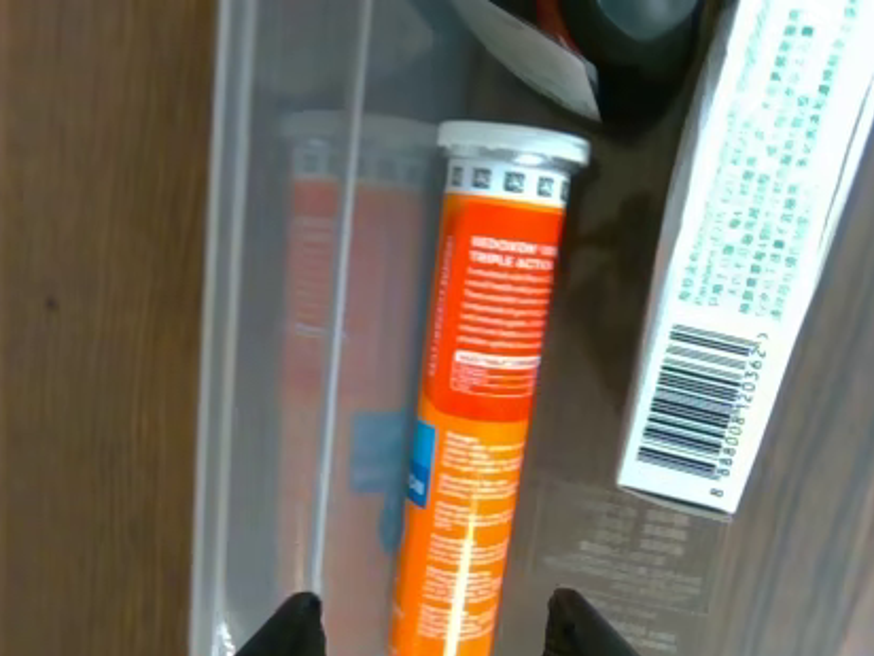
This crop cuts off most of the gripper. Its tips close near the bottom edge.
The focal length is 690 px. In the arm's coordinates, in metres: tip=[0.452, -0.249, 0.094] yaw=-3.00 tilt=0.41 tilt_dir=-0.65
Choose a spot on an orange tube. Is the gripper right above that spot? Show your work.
Orange tube: at (480, 404)
Where the gripper would land: (543, 453)
Offset right in the image ≈ -0.009 m
Offset up in the image ≈ 0.020 m
Image right, in the arm's axes = (cos(yaw), sin(yaw)) = (cos(-3.00), sin(-3.00)) = (-0.990, -0.141)
Image up, in the arm's axes = (-sin(yaw), cos(yaw)) = (0.141, -0.990)
Move = offset right × image right + offset up × image up = -0.009 × (-0.990, -0.141) + 0.020 × (0.141, -0.990) = (0.012, -0.019) m
New position = tip + move = (0.452, -0.249) + (0.012, -0.019) = (0.464, -0.268) m
Distance to move = √(0.012² + (-0.019)²) = 0.022 m
Lined up (within 0.02 m)? 0.022 ≥ 0.02, so no
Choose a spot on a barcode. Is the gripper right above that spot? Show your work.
Barcode: at (698, 402)
Where the gripper would land: (543, 453)
Offset right in the image ≈ 0.035 m
Offset up in the image ≈ 0.026 m
Image right, in the arm's axes = (cos(yaw), sin(yaw)) = (cos(-3.00), sin(-3.00)) = (-0.990, -0.141)
Image up, in the arm's axes = (-sin(yaw), cos(yaw)) = (0.141, -0.990)
Move = offset right × image right + offset up × image up = 0.035 × (-0.990, -0.141) + 0.026 × (0.141, -0.990) = (-0.031, -0.031) m
New position = tip + move = (0.452, -0.249) + (-0.031, -0.031) = (0.421, -0.280) m
Distance to move = √((-0.031)² + (-0.031)²) = 0.044 m
Lined up (within 0.02 m)? 0.044 ≥ 0.02, so no
